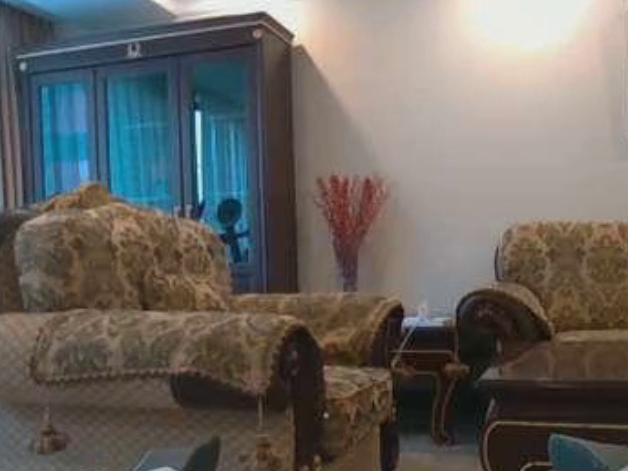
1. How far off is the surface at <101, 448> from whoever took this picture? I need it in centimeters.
The surface at <101, 448> sits about 176.9 centimeters away.
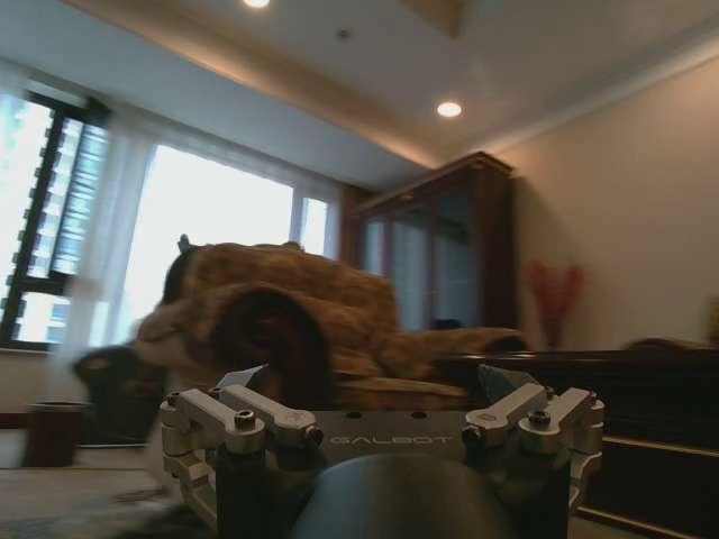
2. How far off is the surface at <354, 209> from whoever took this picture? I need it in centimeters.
The surface at <354, 209> sits about 424.0 centimeters away.
